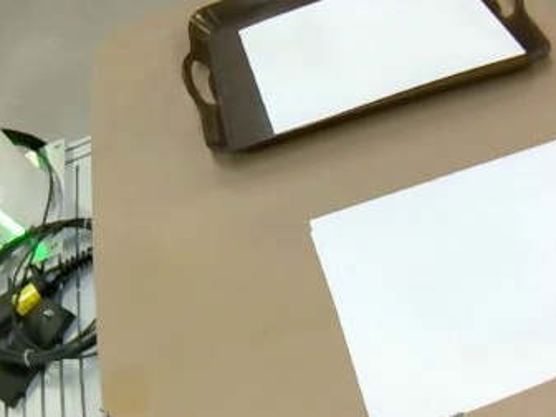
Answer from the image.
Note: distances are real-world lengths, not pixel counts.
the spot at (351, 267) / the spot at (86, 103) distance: 1946 mm.
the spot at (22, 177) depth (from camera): 810 mm.
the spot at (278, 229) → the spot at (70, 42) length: 2335 mm.
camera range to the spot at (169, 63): 770 mm.
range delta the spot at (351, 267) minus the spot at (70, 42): -2029 mm.
